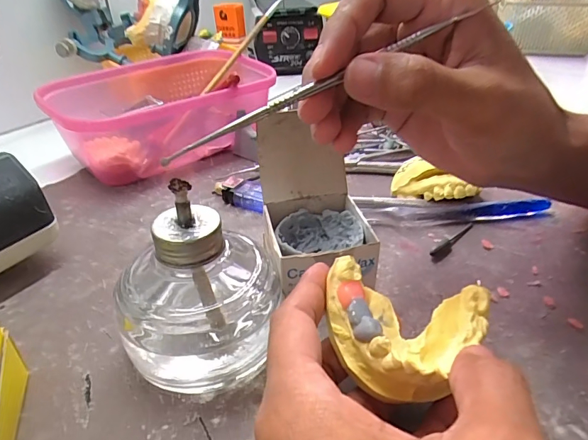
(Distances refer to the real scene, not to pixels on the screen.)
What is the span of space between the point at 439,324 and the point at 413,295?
0.215 feet

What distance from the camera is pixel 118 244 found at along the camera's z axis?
0.279 m

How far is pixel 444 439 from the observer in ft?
0.323

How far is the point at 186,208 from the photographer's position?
6.71 inches

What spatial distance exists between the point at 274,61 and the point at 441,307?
1.752 feet

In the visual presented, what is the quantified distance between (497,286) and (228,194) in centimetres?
19.2

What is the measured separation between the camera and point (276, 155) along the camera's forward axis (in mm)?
246

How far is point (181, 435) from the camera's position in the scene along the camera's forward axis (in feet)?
0.554

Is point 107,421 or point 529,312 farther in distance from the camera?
point 529,312

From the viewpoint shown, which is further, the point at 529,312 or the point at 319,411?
the point at 529,312

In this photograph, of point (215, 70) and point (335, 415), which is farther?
point (215, 70)

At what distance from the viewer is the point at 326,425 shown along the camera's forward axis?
0.332 feet

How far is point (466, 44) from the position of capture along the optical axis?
0.177m

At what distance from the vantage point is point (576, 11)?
2.234ft

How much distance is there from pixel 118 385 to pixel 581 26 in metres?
0.832

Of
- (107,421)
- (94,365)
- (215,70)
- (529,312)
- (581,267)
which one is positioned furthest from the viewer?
(215,70)

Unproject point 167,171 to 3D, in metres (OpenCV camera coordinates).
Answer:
(-0.110, -0.042, 0.363)

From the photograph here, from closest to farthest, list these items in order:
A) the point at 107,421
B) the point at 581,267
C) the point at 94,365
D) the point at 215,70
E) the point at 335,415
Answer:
the point at 335,415 → the point at 107,421 → the point at 94,365 → the point at 581,267 → the point at 215,70

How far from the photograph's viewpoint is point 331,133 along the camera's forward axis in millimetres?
182

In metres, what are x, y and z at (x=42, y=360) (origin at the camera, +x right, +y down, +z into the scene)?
(-0.121, 0.067, 0.201)

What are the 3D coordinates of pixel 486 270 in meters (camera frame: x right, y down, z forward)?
(0.116, 0.030, 0.251)

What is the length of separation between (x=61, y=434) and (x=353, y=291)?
0.132m

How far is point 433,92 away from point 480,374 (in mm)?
100
